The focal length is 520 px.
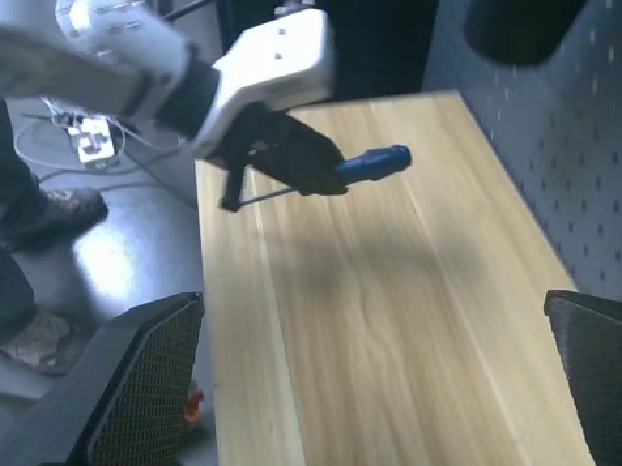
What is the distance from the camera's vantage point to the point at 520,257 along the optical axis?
420 millimetres

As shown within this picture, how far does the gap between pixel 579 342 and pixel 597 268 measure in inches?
12.82

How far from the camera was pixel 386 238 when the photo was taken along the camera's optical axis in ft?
1.430

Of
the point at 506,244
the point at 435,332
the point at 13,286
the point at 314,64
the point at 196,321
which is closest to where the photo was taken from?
the point at 196,321

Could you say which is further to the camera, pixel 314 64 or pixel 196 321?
pixel 314 64

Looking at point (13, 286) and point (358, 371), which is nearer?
point (358, 371)

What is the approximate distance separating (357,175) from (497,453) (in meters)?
0.203

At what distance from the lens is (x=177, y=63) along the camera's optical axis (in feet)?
0.945

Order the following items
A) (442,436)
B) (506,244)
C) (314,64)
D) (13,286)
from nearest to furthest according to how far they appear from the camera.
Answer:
(314,64) < (442,436) < (506,244) < (13,286)

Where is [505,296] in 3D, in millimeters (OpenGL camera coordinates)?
(151, -50, -394)

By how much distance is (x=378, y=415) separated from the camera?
0.333 metres

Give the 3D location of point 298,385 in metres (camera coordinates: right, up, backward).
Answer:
(-0.008, -0.105, -0.347)

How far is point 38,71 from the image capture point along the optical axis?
24.9cm

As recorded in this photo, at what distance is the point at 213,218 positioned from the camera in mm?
449

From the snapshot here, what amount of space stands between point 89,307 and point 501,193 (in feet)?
3.312

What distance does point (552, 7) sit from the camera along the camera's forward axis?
0.284 metres

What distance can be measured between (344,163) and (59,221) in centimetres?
113.9

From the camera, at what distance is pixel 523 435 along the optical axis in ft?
1.059

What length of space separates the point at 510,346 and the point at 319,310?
0.142 m

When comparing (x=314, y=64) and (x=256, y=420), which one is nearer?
(x=314, y=64)

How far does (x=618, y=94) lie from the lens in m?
0.334

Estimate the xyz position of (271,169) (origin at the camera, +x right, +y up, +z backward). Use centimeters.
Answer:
(-2.5, 4.1, -33.5)

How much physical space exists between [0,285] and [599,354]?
42.74 inches
